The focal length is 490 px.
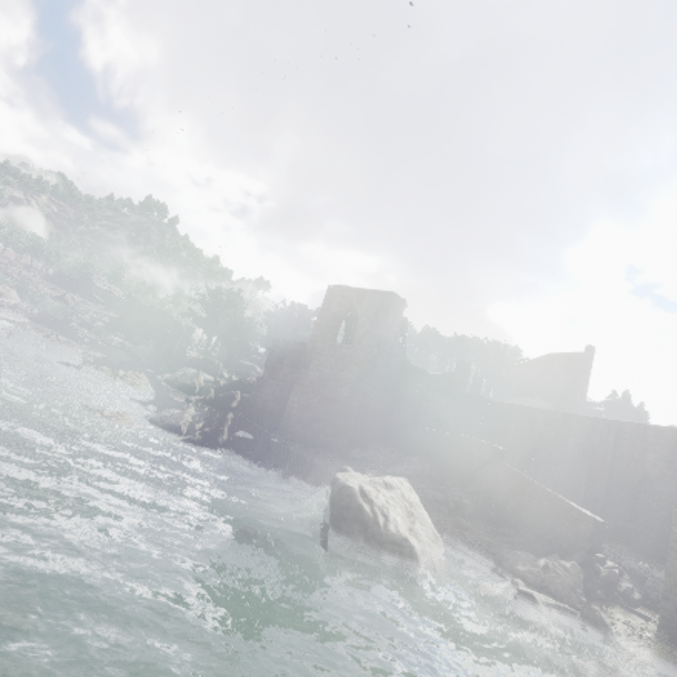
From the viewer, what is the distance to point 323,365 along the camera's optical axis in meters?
34.9

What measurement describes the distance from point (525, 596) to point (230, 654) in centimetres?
943

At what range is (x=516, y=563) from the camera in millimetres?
18213

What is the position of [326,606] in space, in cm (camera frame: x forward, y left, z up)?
(1447, 28, -752)

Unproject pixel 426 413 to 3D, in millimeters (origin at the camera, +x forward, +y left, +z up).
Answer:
(36369, -6590, -5456)

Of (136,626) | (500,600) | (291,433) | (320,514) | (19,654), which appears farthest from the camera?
(291,433)

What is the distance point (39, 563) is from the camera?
35.9ft

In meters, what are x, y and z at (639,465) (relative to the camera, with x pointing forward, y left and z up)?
(28.20, -17.48, -7.35)

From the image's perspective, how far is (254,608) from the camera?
1306 cm

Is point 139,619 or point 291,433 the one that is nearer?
point 139,619

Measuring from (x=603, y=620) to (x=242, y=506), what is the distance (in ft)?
45.1

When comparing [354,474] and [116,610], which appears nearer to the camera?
[116,610]

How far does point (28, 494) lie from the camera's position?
14.2 m

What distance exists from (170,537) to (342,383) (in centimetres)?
1898

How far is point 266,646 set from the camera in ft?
37.7

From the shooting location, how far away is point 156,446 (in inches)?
1059

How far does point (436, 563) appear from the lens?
57.2 ft

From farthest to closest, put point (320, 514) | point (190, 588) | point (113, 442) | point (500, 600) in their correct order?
1. point (113, 442)
2. point (320, 514)
3. point (500, 600)
4. point (190, 588)

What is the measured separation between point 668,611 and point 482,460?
10.9 metres

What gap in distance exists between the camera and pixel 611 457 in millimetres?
29385

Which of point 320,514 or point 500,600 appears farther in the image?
point 320,514

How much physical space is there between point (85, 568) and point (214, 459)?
16318 mm

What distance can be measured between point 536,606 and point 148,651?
11.3 meters
